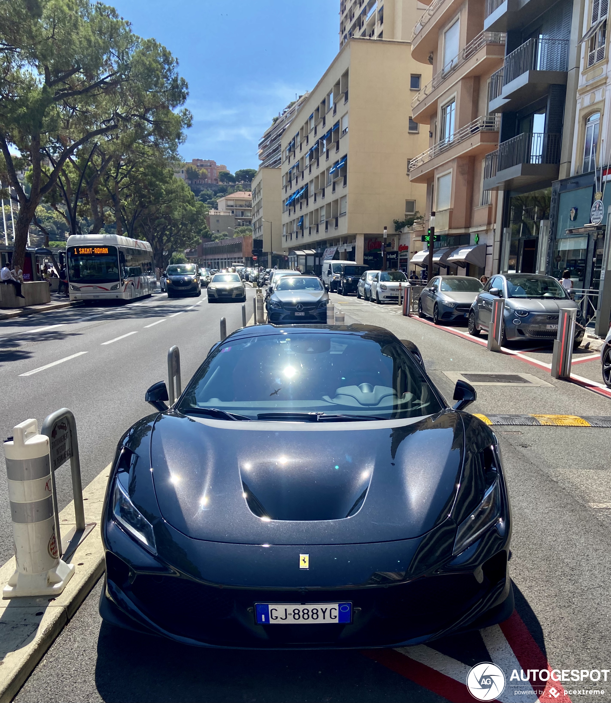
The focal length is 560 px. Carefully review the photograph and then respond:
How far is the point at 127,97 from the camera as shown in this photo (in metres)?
26.8

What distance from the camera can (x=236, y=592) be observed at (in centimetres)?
220

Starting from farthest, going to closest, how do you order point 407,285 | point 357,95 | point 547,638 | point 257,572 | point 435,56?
point 357,95, point 435,56, point 407,285, point 547,638, point 257,572

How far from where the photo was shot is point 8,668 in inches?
94.1

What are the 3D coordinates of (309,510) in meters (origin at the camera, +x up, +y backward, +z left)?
(-0.70, -2.46, -0.02)

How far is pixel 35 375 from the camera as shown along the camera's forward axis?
9.82 metres

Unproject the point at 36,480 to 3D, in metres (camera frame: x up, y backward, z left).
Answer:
(-0.67, -2.91, 1.40)

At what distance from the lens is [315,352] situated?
3.99 metres

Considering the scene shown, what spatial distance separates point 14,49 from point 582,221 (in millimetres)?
21410

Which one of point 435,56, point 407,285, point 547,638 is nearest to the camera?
point 547,638

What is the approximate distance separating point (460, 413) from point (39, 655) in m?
2.60

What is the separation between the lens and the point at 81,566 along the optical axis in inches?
127

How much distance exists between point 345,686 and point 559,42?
23.1 meters

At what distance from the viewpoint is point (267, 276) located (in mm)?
29594

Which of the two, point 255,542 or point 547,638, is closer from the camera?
point 255,542

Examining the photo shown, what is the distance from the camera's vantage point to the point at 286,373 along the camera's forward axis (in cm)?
376

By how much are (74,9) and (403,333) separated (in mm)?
19663

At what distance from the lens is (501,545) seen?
244 centimetres

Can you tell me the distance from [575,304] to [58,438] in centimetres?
1222

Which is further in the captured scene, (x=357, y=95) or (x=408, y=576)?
(x=357, y=95)

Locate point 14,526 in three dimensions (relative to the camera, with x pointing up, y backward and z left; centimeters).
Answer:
(-93, -297, 155)

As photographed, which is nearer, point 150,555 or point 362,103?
point 150,555

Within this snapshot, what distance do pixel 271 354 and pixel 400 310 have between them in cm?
2182
